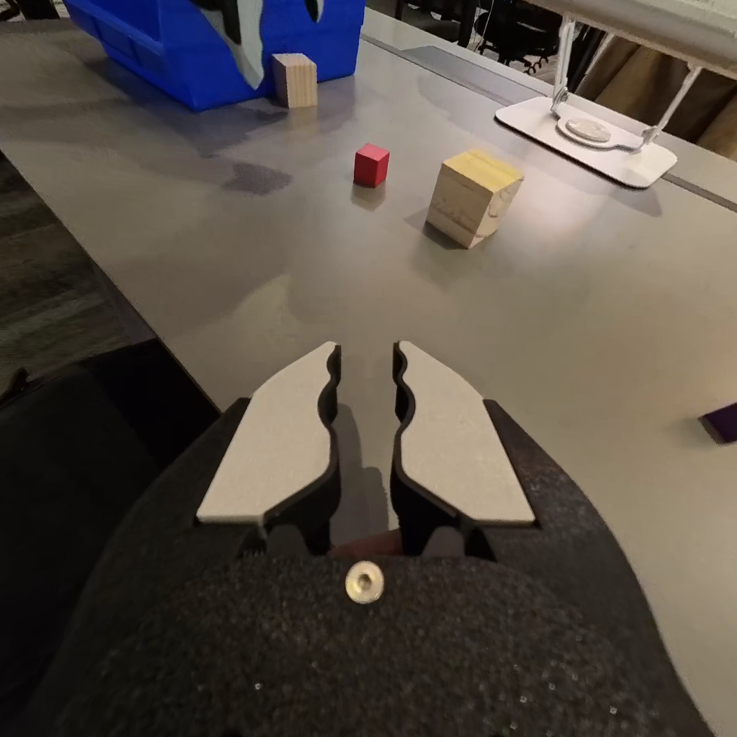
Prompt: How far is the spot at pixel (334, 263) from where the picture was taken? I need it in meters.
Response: 0.244m.

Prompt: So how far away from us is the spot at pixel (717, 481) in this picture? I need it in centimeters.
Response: 18.4cm.

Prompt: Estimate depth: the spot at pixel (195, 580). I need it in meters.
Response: 0.049m.

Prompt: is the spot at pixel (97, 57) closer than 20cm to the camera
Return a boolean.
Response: False

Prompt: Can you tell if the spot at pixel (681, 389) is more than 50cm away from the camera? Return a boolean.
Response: False

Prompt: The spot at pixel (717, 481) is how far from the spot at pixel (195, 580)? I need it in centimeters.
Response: 27.3cm.

